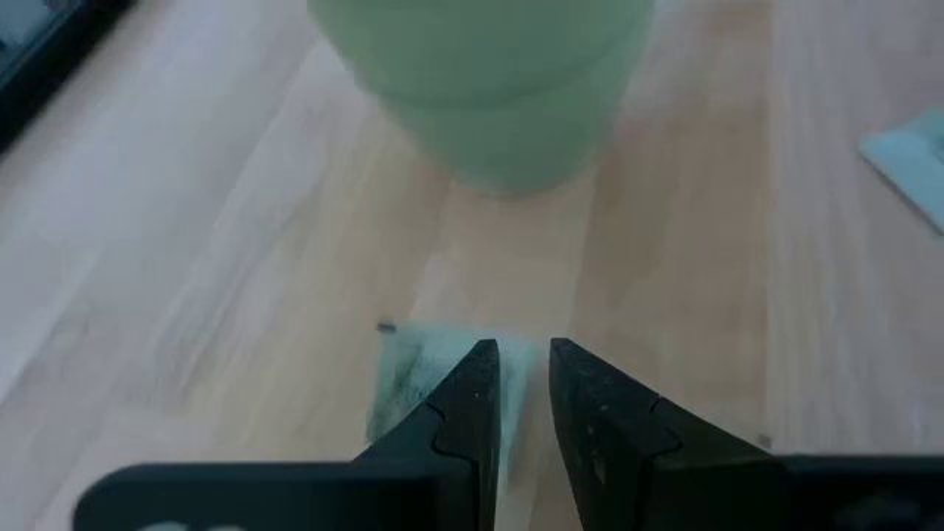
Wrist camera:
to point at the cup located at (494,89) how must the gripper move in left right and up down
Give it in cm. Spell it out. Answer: Left by one centimetre and up by six centimetres.
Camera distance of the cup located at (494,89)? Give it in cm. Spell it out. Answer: Ten centimetres.
